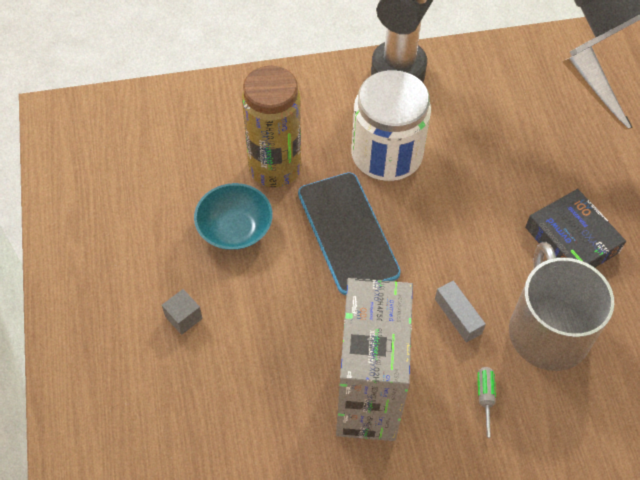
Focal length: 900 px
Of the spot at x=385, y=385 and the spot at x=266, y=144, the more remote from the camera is the spot at x=266, y=144.
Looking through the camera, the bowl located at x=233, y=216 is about 41.0 inches away.
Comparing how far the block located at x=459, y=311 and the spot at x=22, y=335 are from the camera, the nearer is the block located at x=459, y=311.
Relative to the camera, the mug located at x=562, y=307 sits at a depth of 38.8 inches.
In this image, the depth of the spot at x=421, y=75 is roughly 44.3 inches.
